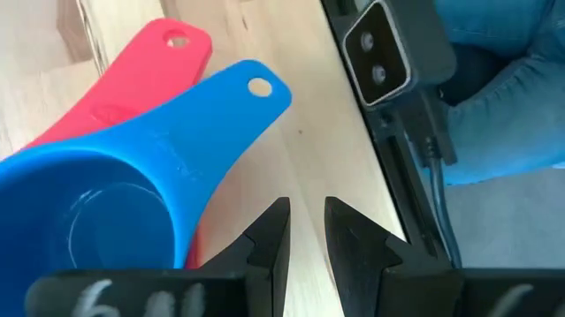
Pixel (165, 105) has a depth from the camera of 11 centimeters.
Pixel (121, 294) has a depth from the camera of 4 centimeters.
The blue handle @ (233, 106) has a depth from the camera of 11 centimeters.
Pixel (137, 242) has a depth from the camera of 12 centimeters.
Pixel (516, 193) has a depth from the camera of 107 centimeters.
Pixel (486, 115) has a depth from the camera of 55 centimeters.
